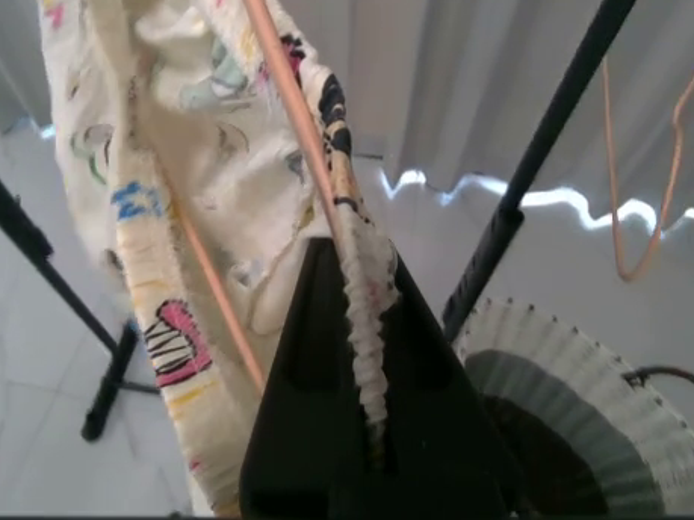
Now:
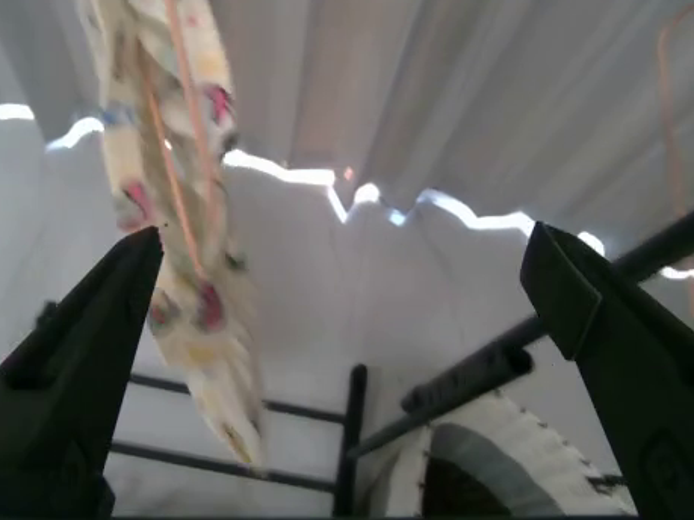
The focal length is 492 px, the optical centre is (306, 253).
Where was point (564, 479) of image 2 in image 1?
[604, 385]
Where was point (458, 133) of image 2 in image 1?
[490, 111]
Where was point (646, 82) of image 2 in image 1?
[656, 36]
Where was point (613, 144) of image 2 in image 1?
[638, 101]
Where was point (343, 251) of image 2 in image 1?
[395, 231]
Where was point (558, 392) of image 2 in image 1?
[616, 347]
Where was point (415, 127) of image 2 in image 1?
[449, 110]
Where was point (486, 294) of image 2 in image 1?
[535, 261]
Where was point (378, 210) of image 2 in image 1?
[426, 195]
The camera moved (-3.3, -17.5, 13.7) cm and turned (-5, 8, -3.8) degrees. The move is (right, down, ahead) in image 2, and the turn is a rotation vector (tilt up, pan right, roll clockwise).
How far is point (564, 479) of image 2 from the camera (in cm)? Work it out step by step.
Match in image 1: (604, 385)
Lens distortion: small
With the camera's turn undone = (604, 385) rotated by (5, -8, 3.8) degrees = (505, 348)
Parallax in y = 348 − 479 = -131 px
Pixels from centre = 348 − 253 = 95 px
Depth = (focal length × move down − pixels from centre × move ahead) / parallax = (492 × (-17.5) − 95 × 13.7) / (-131) = (-8610 − 1301.5) / (-131) = -9911.5 / (-131) = 75.7 cm
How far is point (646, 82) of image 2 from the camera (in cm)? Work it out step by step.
Match in image 1: (656, 36)
Lens distortion: too large to triangulate
Depth ≈ 93.9 cm
